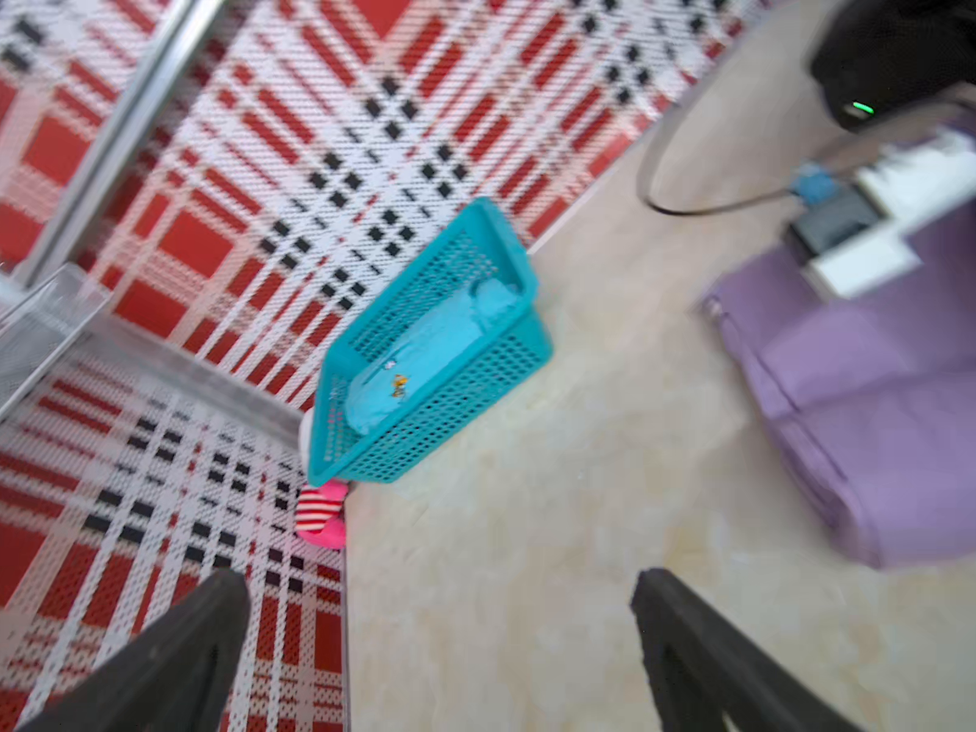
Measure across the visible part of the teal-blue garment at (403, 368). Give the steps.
Actual span ≈ 26.4 cm
Opposite edges: (346, 418), (502, 282)
Span in the image = sqrt((502 - 346)^2 + (418 - 282)^2) = 207 px
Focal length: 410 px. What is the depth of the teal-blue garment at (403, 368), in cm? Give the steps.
Distance from the camera = focal length * actual span / span in the image = 410 * 26.4 / 207 = 52.3 cm
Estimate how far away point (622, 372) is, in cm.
38.8
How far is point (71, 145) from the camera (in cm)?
44.8
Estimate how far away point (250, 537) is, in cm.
54.6
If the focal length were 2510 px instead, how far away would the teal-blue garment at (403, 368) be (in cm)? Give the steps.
Distance from the camera = focal length * actual span / span in the image = 2510 * 26.4 / 207 = 320.1 cm
